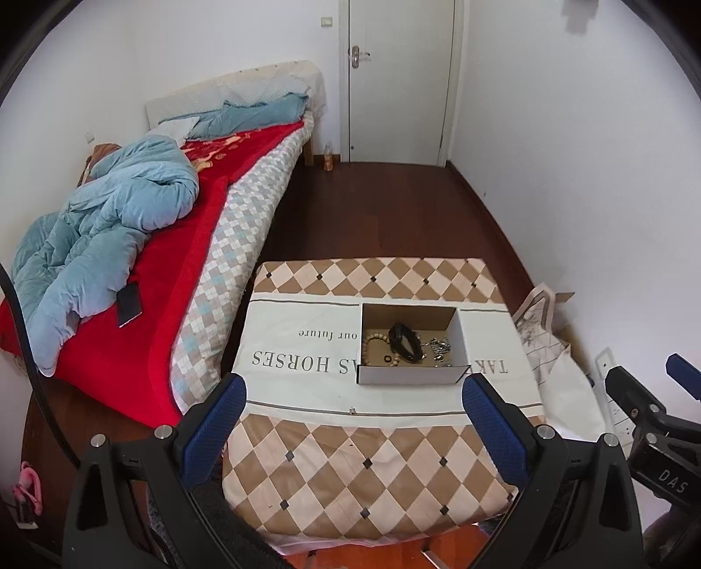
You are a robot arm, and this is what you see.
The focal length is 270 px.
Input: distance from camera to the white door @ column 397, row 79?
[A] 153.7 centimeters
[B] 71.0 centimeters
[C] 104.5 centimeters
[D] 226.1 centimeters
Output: A
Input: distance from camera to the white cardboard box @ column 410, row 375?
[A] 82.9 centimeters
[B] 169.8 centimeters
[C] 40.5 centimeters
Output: C
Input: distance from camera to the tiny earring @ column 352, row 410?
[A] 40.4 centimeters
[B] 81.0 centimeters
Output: A
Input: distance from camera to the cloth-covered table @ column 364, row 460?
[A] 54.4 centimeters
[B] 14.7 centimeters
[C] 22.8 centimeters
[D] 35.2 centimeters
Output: D
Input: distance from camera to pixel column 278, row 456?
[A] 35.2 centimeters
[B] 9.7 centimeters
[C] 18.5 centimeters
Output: A
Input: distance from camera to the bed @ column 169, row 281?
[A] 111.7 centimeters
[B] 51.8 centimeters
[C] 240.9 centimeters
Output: B
